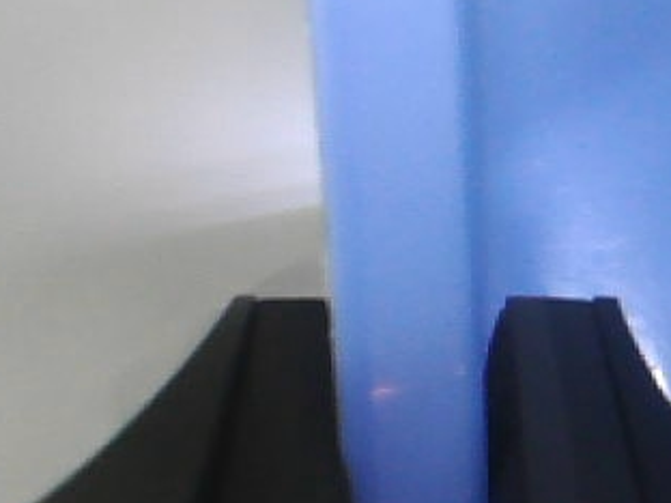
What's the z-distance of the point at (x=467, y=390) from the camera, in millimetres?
92 millimetres
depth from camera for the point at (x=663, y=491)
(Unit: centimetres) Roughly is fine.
8 centimetres
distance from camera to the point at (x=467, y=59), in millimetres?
145 millimetres
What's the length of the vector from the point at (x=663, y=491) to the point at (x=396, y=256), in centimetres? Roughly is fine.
3 centimetres
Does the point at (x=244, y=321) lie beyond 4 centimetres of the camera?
yes
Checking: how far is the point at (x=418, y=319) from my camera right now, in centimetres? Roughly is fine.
9 centimetres
